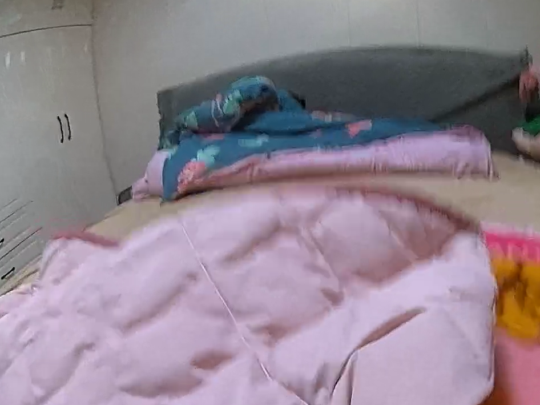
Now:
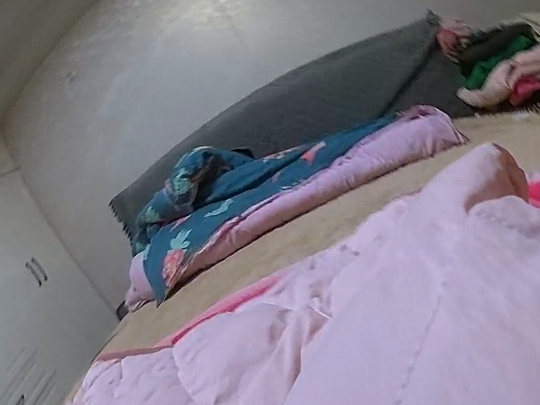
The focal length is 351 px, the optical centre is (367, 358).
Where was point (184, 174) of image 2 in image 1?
[236, 97]
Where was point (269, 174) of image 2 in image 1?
[310, 129]
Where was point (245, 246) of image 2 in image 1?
[260, 183]
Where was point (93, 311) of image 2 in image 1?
[97, 185]
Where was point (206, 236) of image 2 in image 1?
[231, 160]
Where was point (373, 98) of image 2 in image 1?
[435, 103]
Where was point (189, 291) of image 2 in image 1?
[192, 203]
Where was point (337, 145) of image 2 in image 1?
[381, 129]
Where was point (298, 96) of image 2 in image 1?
[370, 71]
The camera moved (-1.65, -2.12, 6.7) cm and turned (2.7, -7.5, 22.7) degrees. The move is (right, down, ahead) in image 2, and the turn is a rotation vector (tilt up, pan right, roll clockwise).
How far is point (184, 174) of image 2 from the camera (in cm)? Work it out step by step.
Match in image 1: (236, 97)
Lens distortion: too large to triangulate
Depth ≈ 109.8 cm
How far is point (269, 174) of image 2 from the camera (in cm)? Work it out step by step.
Match in image 1: (310, 129)
Lens distortion: too large to triangulate
Depth ≈ 112.0 cm
